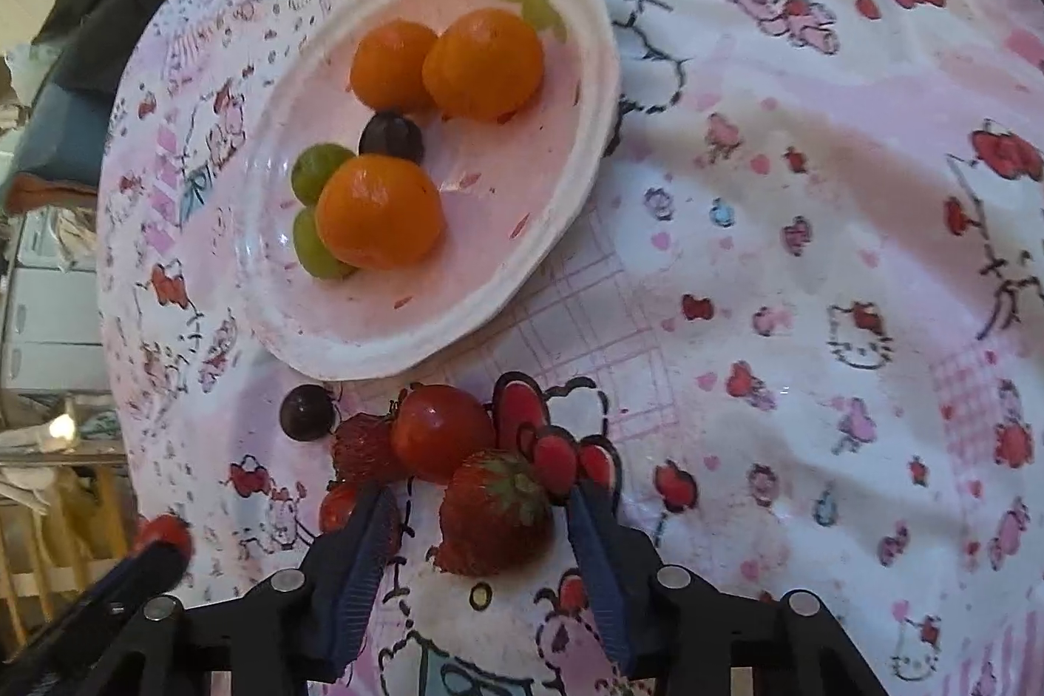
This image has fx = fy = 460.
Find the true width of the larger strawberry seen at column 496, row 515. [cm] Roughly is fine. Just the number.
3
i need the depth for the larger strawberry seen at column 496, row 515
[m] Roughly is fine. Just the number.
0.11
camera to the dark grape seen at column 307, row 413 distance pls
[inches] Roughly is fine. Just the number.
7
